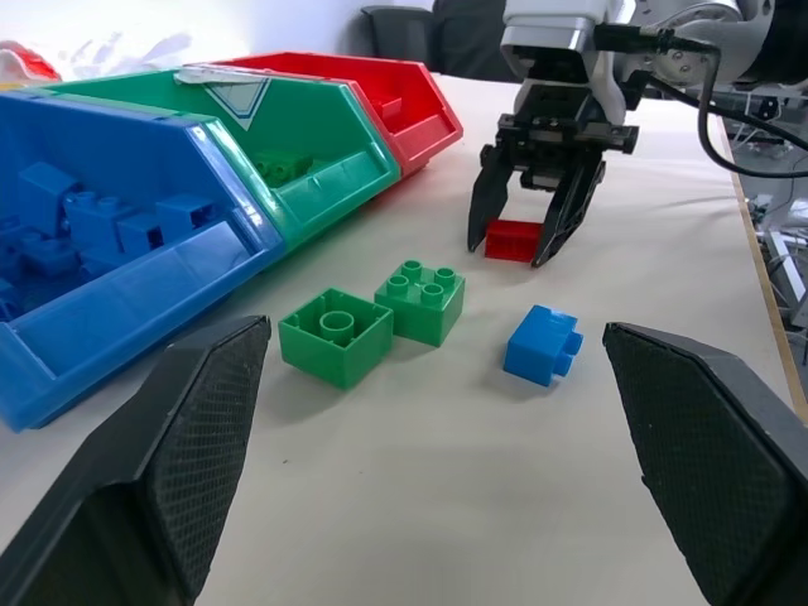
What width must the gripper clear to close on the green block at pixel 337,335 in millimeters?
40 mm

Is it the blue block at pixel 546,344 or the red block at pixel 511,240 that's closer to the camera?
the blue block

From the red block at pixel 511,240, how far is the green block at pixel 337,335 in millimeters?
129 mm

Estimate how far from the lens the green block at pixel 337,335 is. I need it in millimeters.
188 mm

